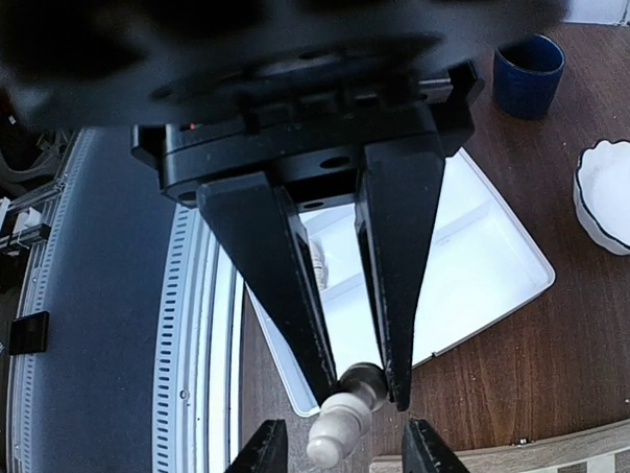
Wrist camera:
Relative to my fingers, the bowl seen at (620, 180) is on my right.
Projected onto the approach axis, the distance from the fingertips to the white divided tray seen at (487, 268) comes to 24.1 centimetres.
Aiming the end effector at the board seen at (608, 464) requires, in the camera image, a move down.
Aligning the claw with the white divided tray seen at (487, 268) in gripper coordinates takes 14.9 centimetres right and 6.9 centimetres down.
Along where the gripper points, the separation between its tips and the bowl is 27.0 centimetres.
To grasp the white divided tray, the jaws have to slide right.
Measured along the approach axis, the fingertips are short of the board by 5.8 centimetres.
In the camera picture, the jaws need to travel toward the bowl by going up.
